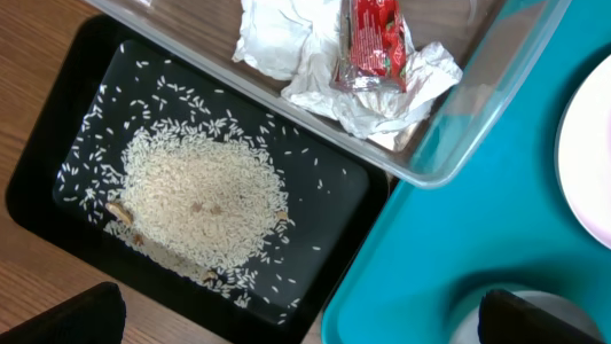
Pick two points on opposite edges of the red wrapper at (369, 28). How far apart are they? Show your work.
Actual span ~ 4.3 cm
Opposite edges: (342, 28), (402, 28)
Apparent span = 402 - 342 = 60 px
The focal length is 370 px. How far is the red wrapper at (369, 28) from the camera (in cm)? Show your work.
Distance = focal length * actual span / apparent span = 370 * 4.3 / 60 = 26.5 cm
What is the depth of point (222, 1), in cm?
30.5
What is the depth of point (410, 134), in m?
0.303
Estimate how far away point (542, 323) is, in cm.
7.3
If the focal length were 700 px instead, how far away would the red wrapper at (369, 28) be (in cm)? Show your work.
Distance = focal length * actual span / apparent span = 700 * 4.3 / 60 = 50.2 cm
